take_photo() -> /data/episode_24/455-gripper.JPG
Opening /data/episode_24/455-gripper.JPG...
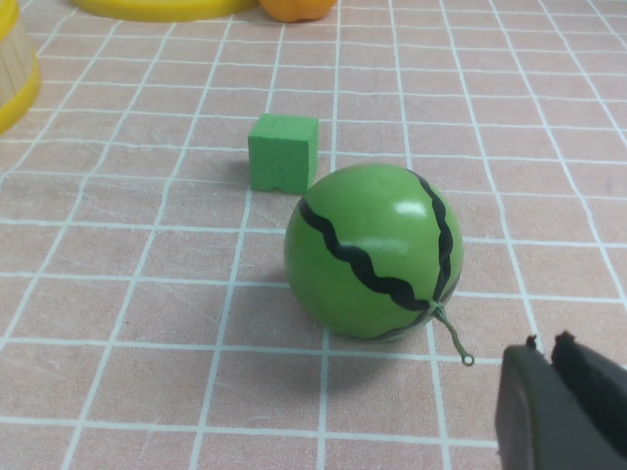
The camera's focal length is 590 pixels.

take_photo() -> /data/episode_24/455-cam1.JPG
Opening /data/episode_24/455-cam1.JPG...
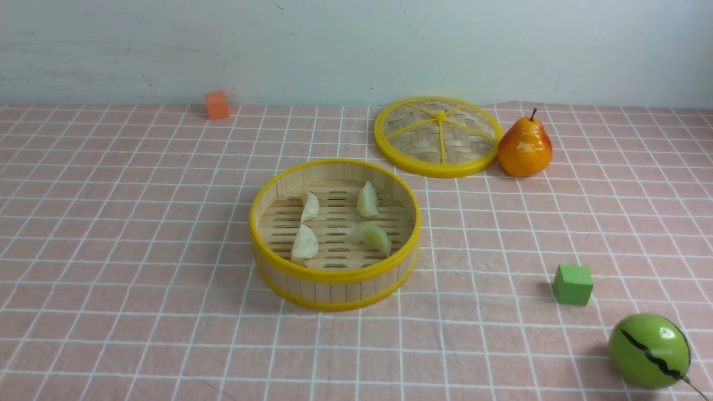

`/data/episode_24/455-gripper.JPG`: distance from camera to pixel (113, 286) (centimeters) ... 29.9
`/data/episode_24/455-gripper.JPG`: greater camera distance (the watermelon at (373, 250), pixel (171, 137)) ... pixel (171, 137)
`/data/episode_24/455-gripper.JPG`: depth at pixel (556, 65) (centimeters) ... 47.7
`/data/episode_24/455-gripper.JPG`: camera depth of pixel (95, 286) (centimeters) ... 29.9
